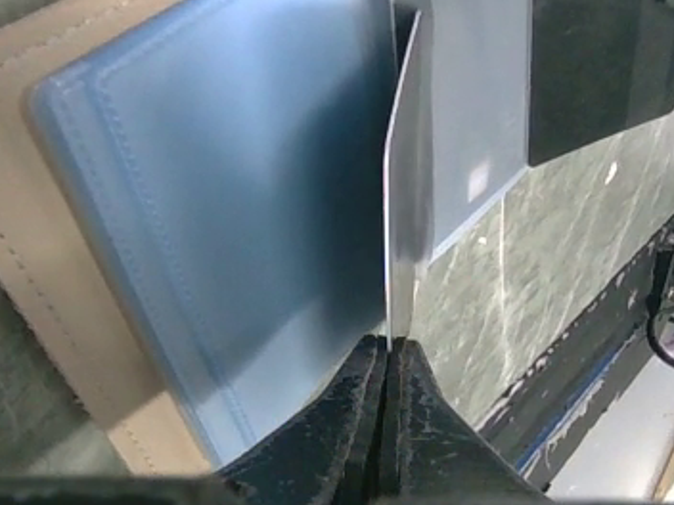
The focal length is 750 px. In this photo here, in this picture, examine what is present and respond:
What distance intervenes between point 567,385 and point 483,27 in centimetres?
24.7

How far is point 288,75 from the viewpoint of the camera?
13.1cm

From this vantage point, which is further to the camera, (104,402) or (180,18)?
(104,402)

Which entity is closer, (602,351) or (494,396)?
(494,396)

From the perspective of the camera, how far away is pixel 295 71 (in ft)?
0.432

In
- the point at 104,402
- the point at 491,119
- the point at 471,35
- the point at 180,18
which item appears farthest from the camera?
the point at 491,119

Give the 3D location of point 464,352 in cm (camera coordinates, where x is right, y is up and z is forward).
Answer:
(4.5, -3.5, 25.8)

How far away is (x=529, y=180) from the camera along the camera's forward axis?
24.6 centimetres

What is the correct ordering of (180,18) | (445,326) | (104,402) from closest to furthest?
1. (180,18)
2. (104,402)
3. (445,326)

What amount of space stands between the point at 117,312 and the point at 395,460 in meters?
0.065

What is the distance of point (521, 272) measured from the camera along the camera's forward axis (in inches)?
10.67

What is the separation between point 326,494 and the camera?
0.074 m

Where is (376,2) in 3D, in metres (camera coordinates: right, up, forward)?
(0.008, 0.046, 0.140)

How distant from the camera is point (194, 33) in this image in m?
0.114

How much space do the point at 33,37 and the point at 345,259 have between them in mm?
79

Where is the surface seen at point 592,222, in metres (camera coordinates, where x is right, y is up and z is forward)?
(0.110, 0.013, 0.312)

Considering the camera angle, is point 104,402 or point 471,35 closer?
point 104,402

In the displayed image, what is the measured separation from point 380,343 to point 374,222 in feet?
0.122

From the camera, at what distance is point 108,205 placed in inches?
4.41

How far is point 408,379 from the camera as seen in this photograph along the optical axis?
116mm

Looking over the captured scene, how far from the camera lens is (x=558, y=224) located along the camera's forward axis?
0.280 meters

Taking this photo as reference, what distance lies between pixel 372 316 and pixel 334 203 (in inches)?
1.58

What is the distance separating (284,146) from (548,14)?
0.287ft
